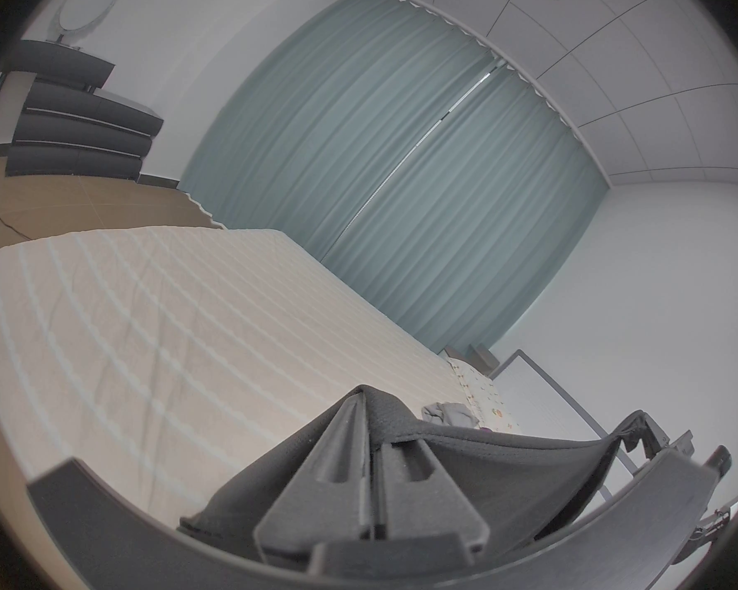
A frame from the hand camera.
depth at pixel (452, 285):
5.5 ft
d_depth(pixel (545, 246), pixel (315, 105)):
0.8 ft
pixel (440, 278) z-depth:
5.5 ft
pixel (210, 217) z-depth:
5.2 ft
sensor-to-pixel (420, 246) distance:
5.3 ft
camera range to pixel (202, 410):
0.9 ft
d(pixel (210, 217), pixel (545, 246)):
9.9 ft
